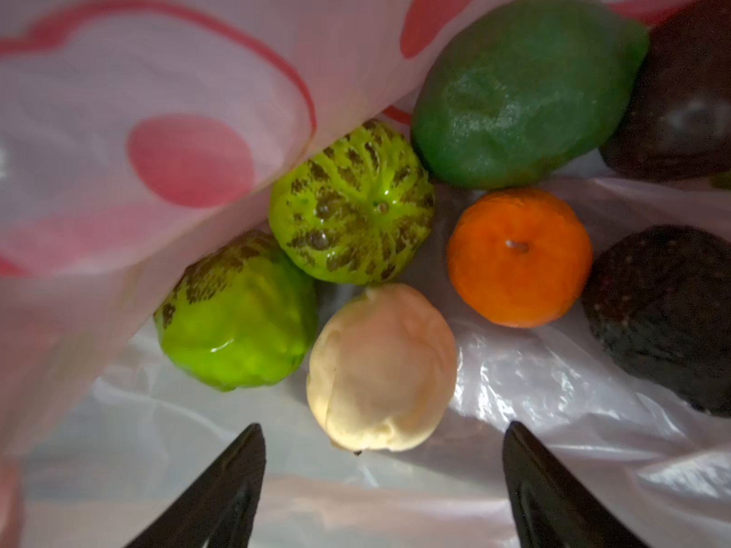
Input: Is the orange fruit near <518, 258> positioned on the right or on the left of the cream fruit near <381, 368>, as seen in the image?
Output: right
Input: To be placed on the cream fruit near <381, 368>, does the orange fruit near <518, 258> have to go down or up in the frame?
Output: down
